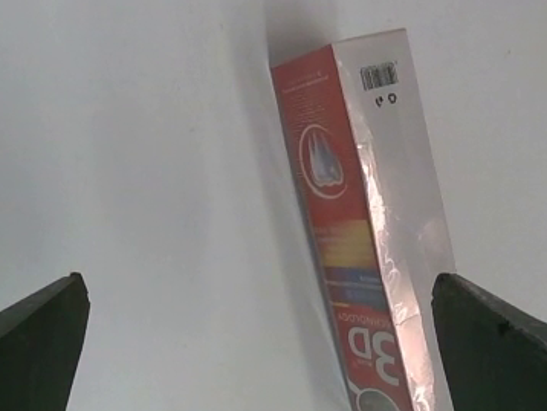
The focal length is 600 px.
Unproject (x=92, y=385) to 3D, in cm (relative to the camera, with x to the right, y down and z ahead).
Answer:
(-7.8, 7.7, 25.2)

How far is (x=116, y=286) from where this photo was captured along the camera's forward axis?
0.842 feet

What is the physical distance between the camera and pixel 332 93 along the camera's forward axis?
0.828ft

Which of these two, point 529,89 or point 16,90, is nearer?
point 16,90

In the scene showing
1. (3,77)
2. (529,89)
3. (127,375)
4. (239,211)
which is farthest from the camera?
(529,89)

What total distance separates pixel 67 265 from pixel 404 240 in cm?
14.4

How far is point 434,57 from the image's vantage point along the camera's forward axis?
1.103 feet

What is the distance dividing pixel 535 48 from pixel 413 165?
170 millimetres

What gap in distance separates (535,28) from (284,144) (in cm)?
19.3

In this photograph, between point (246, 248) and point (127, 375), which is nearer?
point (127, 375)

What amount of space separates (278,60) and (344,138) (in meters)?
0.06

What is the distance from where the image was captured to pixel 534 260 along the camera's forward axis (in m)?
0.38

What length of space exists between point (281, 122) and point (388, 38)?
65 mm

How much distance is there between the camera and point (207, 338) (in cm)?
27.6

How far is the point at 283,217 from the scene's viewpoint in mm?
294

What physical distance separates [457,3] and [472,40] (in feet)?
0.07

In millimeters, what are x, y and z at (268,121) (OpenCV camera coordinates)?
(-3, -40, 289)

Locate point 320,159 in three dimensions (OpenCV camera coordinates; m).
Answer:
(0.021, -0.021, 0.274)

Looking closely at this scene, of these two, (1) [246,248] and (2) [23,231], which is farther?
(1) [246,248]

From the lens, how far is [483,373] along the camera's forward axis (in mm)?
115

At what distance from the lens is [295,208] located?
29.7 cm

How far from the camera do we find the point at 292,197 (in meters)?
0.30

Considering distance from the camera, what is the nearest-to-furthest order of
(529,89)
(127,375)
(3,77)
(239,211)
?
(3,77)
(127,375)
(239,211)
(529,89)
